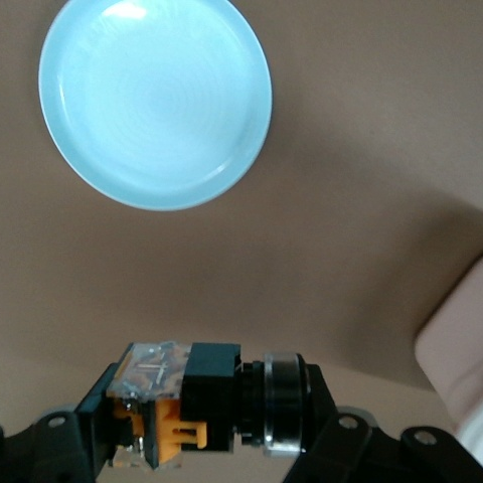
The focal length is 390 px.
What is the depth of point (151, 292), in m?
0.422
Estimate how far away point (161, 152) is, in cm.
35.1
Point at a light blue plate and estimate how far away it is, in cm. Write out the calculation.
Pixel: (157, 95)
Endpoints: (41, 105), (271, 105)
Size in pixels = 271 - 41 = 230 px
Actual size ≈ 18.7 cm
Depth = focal length × actual size / size in pixels = 390 × 18.7 / 230 = 31.7 cm
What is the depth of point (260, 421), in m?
0.125
